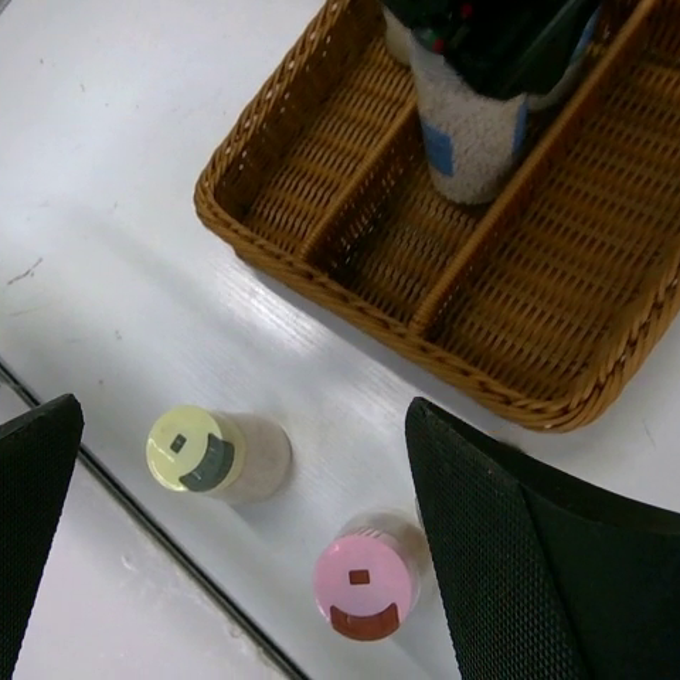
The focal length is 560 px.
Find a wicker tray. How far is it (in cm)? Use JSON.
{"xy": [536, 298], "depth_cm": 35.2}
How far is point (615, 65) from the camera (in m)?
0.341
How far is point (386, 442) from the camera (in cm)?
37.0
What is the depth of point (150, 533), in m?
0.404
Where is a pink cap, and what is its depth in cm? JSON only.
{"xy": [361, 577], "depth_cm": 25.5}
